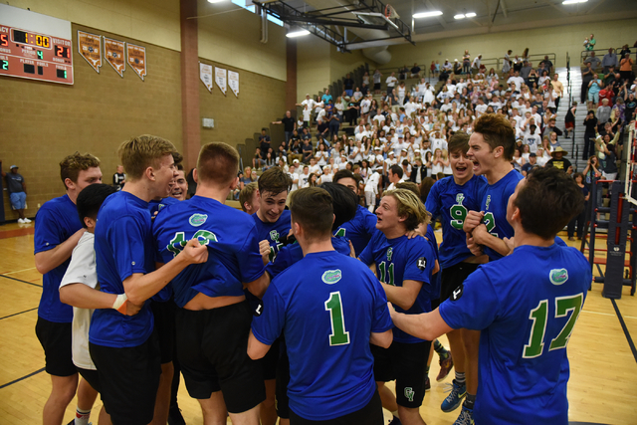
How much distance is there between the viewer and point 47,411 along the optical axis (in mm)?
2527

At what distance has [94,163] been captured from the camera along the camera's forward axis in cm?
280

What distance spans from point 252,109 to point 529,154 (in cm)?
1332

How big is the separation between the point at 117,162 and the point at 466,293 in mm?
15609

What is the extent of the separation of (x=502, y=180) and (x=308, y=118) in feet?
59.4

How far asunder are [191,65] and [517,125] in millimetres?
13225

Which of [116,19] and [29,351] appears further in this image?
[116,19]

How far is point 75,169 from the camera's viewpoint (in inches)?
106

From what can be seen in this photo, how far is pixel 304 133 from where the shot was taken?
19156 mm

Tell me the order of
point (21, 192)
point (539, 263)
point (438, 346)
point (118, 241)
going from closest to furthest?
point (539, 263)
point (118, 241)
point (438, 346)
point (21, 192)

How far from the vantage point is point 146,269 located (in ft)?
6.82

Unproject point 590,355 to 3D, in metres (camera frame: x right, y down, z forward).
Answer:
(2.91, 1.53, 4.13)

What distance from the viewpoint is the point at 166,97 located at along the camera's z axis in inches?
635

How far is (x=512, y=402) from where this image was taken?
5.23ft

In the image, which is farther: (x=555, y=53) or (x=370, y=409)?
(x=555, y=53)

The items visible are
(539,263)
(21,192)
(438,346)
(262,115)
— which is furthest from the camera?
(262,115)

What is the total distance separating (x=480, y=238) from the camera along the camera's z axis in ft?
8.07

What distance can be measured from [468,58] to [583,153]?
856 cm

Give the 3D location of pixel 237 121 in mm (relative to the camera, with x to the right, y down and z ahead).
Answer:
(-4063, -4536, 19312)

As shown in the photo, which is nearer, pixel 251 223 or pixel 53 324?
pixel 251 223

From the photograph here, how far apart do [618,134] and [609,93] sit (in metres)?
3.15

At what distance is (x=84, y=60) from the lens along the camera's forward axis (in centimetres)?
1340

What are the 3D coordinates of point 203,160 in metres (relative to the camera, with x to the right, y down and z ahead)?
(-0.62, -0.28, 2.06)
